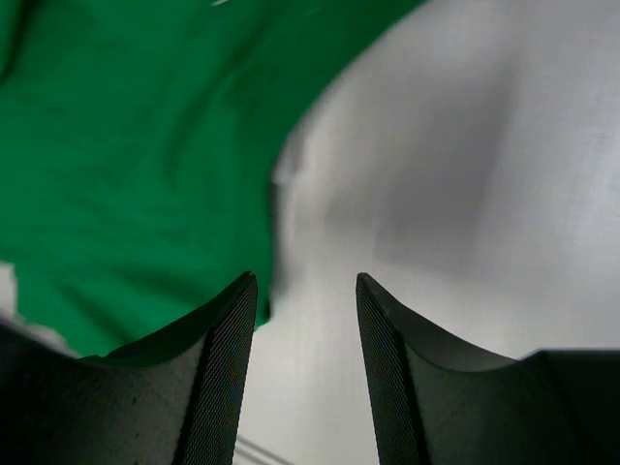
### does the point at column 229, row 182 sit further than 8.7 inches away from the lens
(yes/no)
No

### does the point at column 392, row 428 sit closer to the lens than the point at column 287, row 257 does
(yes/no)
Yes

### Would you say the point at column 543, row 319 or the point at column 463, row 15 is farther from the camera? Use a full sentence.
Of the point at column 543, row 319 and the point at column 463, row 15, the more remote from the camera is the point at column 543, row 319.

